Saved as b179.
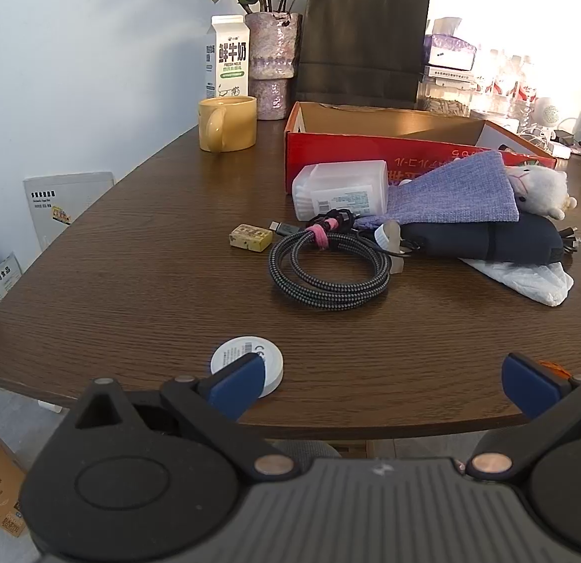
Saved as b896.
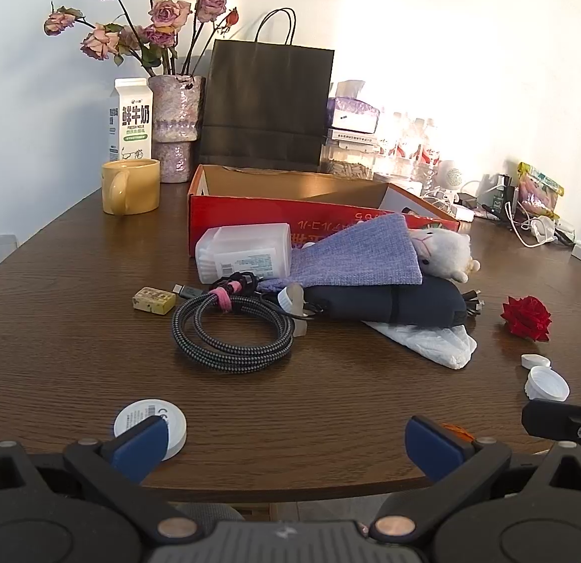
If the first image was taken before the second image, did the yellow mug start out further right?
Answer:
yes
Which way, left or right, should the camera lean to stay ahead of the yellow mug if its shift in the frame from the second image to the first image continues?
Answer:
right
